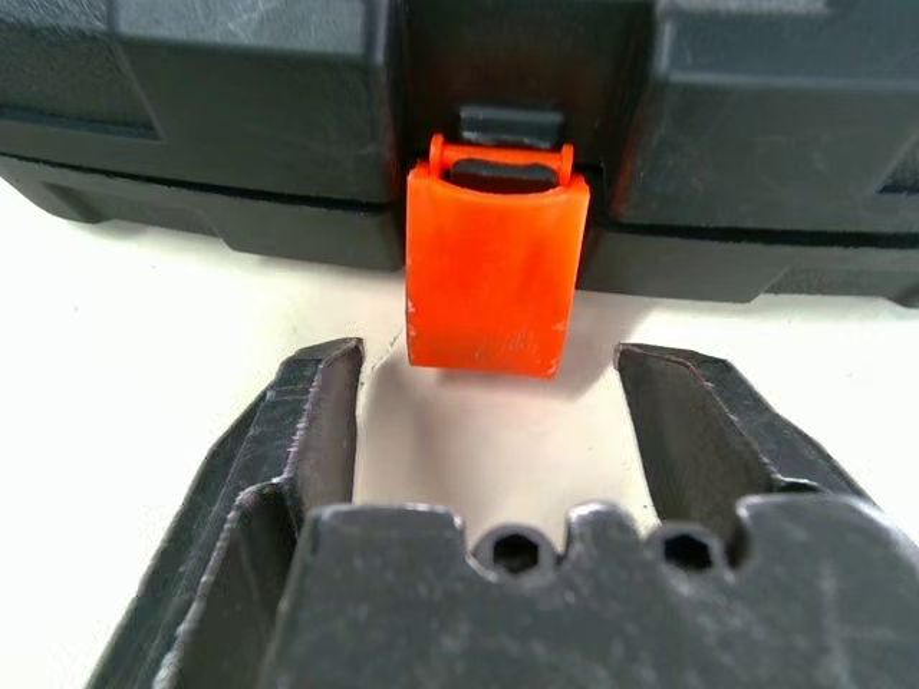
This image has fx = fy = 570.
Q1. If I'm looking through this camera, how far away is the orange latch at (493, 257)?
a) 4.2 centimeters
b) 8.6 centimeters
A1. b

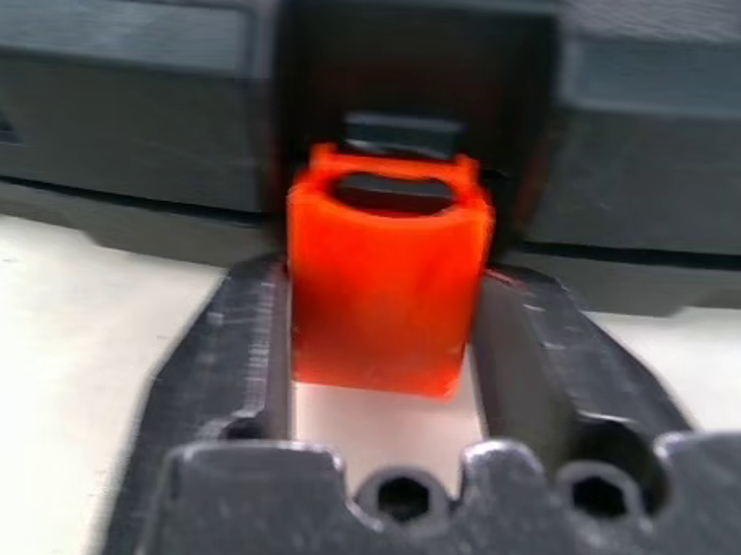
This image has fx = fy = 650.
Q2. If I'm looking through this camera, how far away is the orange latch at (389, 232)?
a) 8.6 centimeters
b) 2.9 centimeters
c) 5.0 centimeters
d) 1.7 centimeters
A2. a

